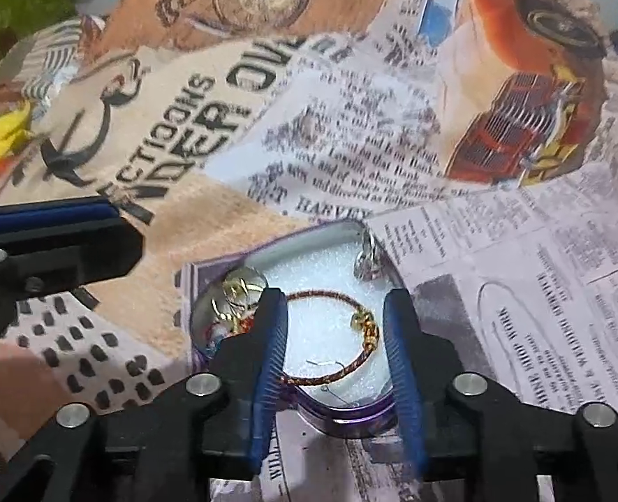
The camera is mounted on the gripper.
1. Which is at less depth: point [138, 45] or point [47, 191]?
Point [47, 191]
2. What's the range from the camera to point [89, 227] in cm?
Around 11.5 centimetres
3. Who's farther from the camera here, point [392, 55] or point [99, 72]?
Point [99, 72]
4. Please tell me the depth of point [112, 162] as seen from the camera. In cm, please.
Around 29.4 centimetres
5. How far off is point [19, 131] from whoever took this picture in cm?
Around 50.2 centimetres
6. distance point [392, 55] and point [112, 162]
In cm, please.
Around 30.3 centimetres
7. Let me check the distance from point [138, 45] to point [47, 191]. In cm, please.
Around 31.0 centimetres
